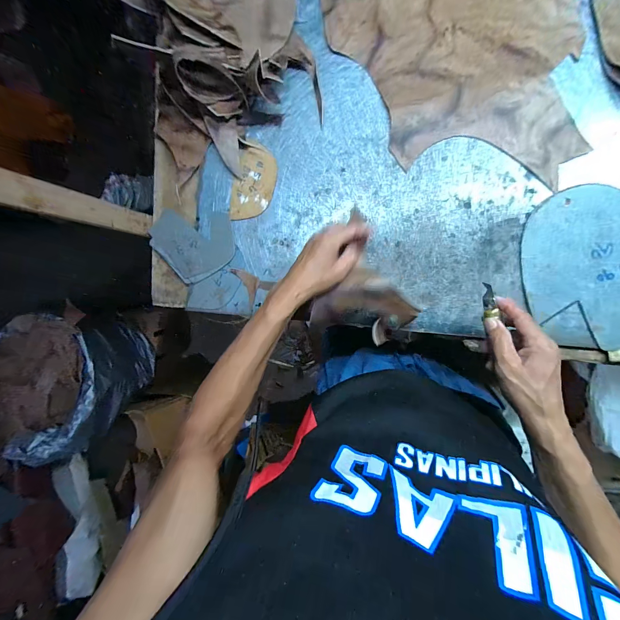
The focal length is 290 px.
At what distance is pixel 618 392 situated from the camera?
2.895 feet

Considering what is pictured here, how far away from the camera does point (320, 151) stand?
18.36 inches

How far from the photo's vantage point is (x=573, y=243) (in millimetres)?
414

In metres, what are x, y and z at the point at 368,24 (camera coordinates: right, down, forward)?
(0.089, -0.432, 0.439)

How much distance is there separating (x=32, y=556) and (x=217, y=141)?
1.586m

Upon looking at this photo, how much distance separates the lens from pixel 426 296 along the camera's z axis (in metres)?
0.453

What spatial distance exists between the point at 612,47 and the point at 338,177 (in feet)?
1.301

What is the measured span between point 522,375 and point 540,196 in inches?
10.91

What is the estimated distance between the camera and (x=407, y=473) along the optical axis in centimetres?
26.8

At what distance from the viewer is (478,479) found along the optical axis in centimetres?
25.0

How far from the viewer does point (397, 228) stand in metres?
0.456

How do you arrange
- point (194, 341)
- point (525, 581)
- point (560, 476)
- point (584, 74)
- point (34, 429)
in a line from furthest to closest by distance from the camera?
point (194, 341)
point (34, 429)
point (584, 74)
point (560, 476)
point (525, 581)

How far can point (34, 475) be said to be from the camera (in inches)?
39.66

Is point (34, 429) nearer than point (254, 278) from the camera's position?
No

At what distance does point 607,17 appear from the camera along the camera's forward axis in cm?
39.1

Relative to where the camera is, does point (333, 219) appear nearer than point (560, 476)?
No

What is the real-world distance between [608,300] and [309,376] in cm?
45.6

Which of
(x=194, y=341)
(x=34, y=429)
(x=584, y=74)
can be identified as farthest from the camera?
(x=194, y=341)

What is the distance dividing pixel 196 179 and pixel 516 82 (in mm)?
504

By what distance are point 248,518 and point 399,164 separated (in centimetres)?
48.5

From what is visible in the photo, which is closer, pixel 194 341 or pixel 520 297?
pixel 520 297

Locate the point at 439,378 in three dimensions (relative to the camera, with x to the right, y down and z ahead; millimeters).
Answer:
(222, 118, 497)

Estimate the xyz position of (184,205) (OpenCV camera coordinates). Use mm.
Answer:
(-214, -178, 494)
